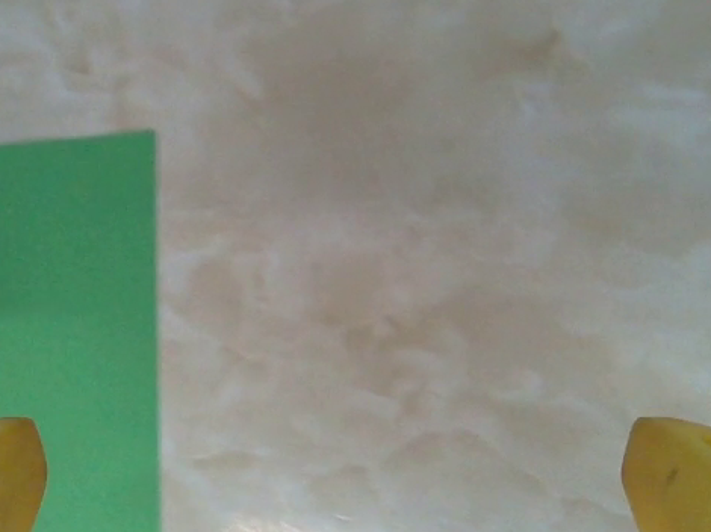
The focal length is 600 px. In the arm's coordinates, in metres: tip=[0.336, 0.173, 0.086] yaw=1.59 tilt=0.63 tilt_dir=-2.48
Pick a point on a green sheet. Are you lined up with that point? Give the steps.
Green sheet: pixel (3, 262)
Where the gripper would land if it went straight down: (443, 365)
Gap right in the picture ≈ -0.165 m
Gap up in the picture ≈ 0.027 m
Picture right, in the arm's axes = (cos(yaw), sin(yaw)) = (cos(1.59), sin(1.59)) = (-0.019, 1.000)
Picture up, in the arm's axes = (-sin(yaw), cos(yaw)) = (-1.000, -0.019)
Move = gap right × picture right + gap up × picture up = -0.165 × (-0.019, 1.000) + 0.027 × (-1.000, -0.019) = (-0.024, -0.166) m
New position = tip + move = (0.336, 0.173) + (-0.024, -0.166) = (0.312, 0.007) m
Length of the move = √((-0.024)² + (-0.166)²) = 0.168 m
Lined up (within 0.02 m)? 0.168 ≥ 0.02, so no
